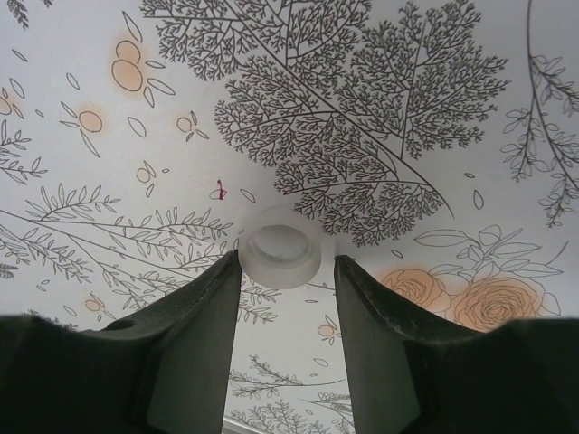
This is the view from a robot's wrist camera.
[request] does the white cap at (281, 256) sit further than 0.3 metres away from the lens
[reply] no
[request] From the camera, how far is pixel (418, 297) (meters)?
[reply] The camera is 0.16 metres from pixel (418, 297).
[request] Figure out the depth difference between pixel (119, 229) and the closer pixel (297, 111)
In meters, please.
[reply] Roughly 0.03 metres farther from the camera.
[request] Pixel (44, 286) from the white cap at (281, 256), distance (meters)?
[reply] About 0.12 metres.
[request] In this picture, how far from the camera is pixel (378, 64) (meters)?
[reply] Roughly 0.11 metres from the viewpoint.
